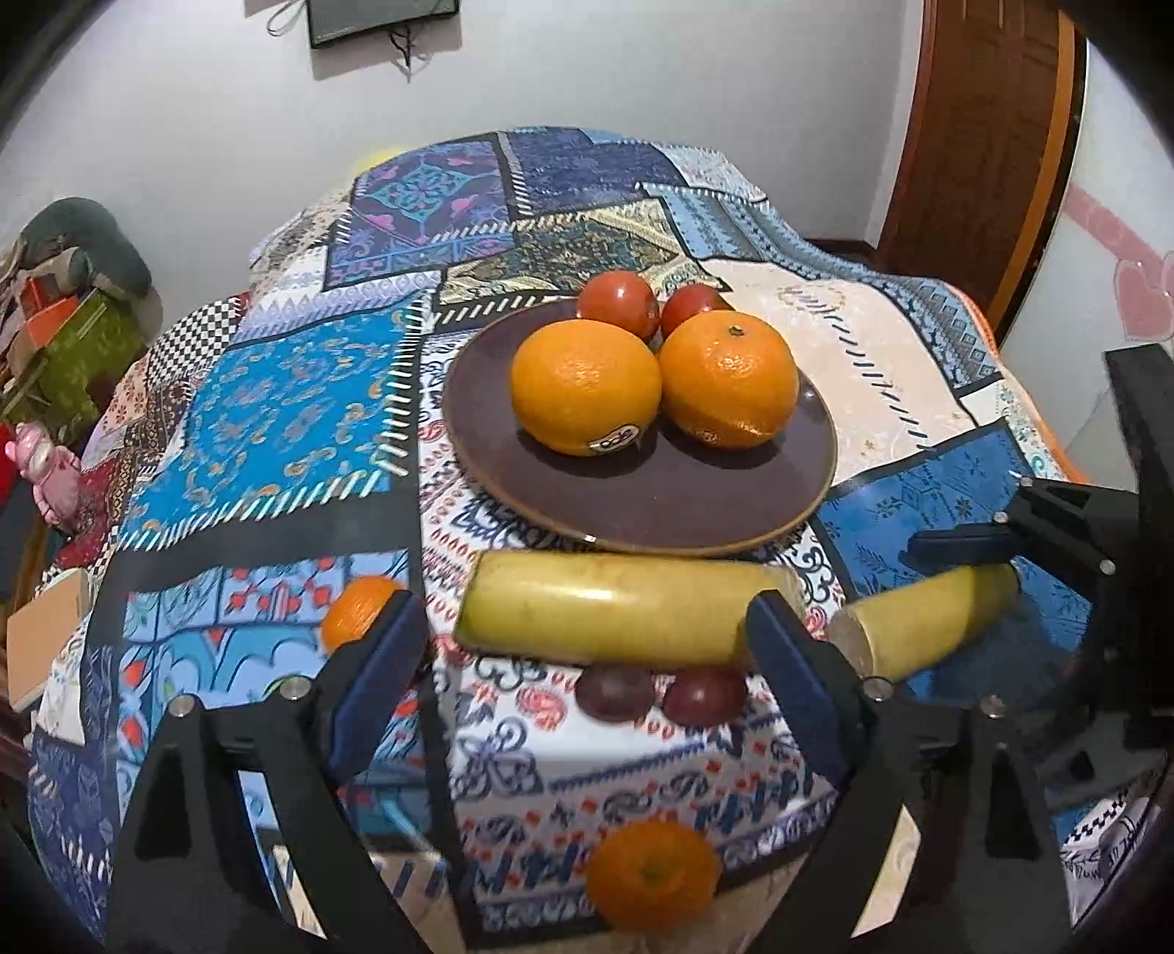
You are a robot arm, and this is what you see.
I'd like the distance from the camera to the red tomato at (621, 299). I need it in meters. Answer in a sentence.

The red tomato at (621, 299) appears at a camera distance of 0.229 meters.

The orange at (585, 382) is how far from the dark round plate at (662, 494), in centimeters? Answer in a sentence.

The 3D distance between the dark round plate at (662, 494) and the orange at (585, 382) comes to 5.7 centimeters.

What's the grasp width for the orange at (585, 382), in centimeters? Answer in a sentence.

The physical width of the orange at (585, 382) comes out to 6.0 centimeters.

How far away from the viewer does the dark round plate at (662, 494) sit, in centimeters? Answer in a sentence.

The dark round plate at (662, 494) sits 18.8 centimeters from the camera.

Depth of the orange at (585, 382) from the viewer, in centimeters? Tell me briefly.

The orange at (585, 382) is at a depth of 16.8 centimeters.

